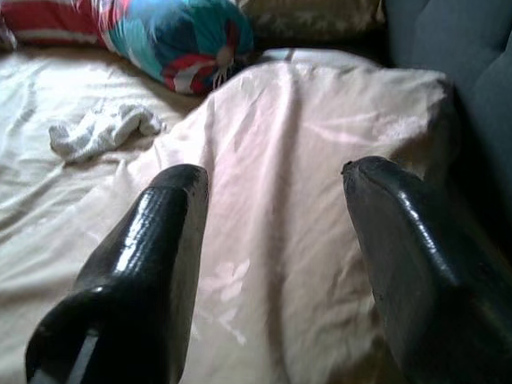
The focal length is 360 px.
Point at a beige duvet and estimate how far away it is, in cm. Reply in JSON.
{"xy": [288, 329], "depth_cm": 20.9}
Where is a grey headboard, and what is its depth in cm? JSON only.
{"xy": [478, 29], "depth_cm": 45.4}
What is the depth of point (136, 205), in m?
0.07
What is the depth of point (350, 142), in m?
0.38
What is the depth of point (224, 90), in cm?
54.7
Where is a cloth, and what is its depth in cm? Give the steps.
Pixel: (105, 128)
Endpoints: (53, 149), (151, 111)
Apparent size = √((151 - 53)² + (149 - 111)²) = 105 px
Actual size ≈ 17.9 cm
Depth = focal length · actual size / apparent size = 360 · 17.9 / 105 = 61.4 cm
